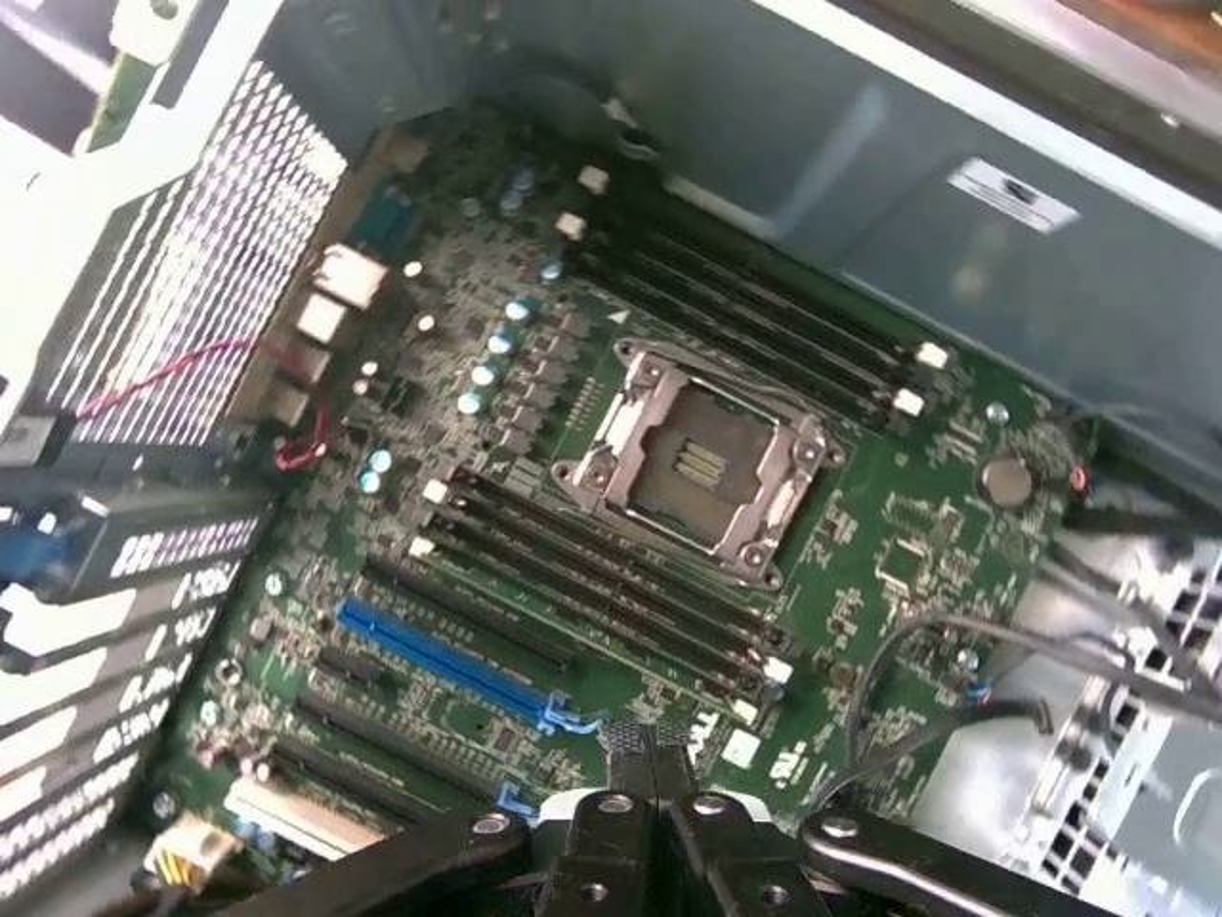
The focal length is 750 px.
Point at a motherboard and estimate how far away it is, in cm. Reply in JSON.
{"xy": [642, 472], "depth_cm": 30.4}
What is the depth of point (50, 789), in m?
0.240
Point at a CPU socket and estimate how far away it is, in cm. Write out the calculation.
Position in the image: (701, 463)
Opposite edges: (605, 417), (794, 512)
Apparent size = sqrt((794 - 605)**2 + (512 - 417)**2) = 212 px
True size ~ 8.5 cm
Distance = focal length * true size / apparent size = 750 * 8.5 / 212 = 30.1 cm
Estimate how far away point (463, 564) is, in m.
0.304
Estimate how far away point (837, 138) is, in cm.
21.5
